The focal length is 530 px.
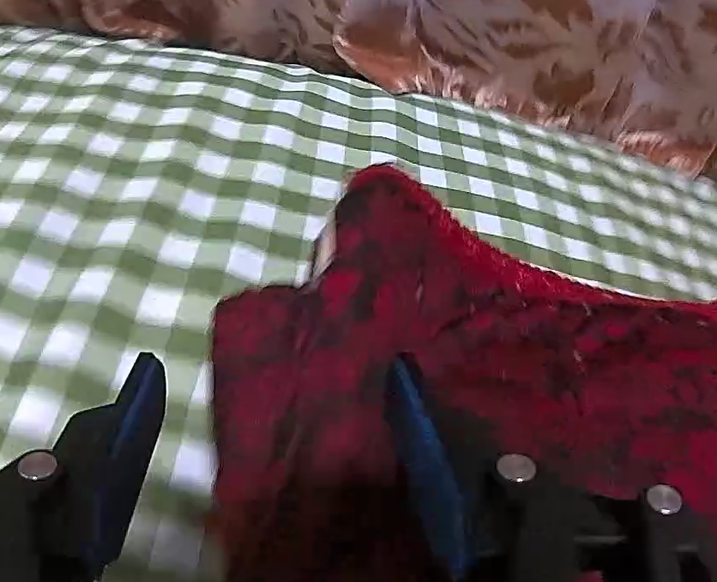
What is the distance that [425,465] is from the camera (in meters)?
0.095

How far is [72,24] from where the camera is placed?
313 mm

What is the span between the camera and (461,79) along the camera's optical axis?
1.290 feet

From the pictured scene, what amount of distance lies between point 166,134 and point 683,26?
39.4 cm

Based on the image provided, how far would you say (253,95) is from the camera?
0.288 m

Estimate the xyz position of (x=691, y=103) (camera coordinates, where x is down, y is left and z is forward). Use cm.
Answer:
(-15.1, -30.2, 37.6)

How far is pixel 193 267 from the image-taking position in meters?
0.208

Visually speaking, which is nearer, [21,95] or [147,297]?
[147,297]

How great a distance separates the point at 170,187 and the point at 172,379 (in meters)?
0.098

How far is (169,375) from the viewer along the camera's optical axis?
0.178 metres

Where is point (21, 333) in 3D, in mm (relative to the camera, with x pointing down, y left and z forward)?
(19, 124, 168)

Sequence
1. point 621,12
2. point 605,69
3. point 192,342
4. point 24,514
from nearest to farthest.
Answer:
point 24,514 < point 192,342 < point 621,12 < point 605,69

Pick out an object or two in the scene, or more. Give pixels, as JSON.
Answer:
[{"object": "small dark red knitted garment", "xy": [572, 392]}]

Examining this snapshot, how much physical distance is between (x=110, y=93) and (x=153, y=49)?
69 millimetres

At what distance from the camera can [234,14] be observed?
32.7cm

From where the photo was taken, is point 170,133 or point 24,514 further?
point 170,133

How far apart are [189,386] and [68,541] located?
118 mm

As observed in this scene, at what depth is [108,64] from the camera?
28.1 centimetres
